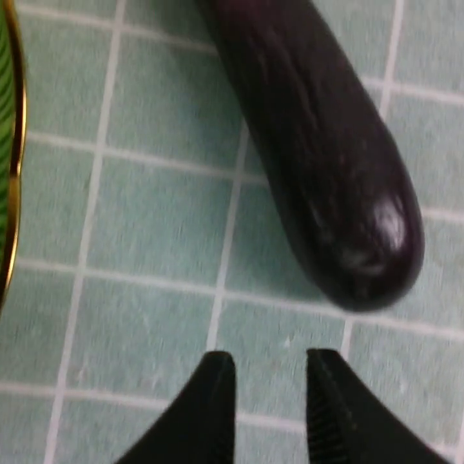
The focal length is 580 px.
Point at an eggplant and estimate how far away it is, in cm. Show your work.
Location: (344, 195)
Edge pixels: (262, 164), (381, 119)
Size in the image = sqrt((381 - 262)**2 + (164 - 119)**2) = 127 px
True size ~ 3.9 cm
Distance = focal length * true size / size in the image = 580 * 3.9 / 127 = 17.8 cm
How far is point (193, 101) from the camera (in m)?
0.201
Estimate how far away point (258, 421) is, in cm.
20.4
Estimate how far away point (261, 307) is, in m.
0.204
